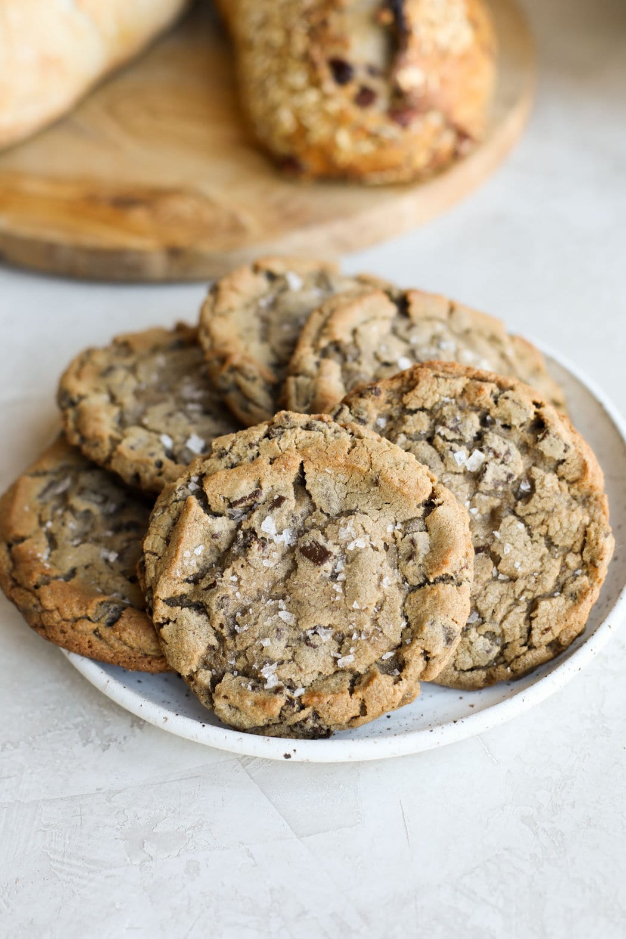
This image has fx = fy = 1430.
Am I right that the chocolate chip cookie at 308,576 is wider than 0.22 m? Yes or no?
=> no
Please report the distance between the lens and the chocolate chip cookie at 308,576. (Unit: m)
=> around 0.407 m
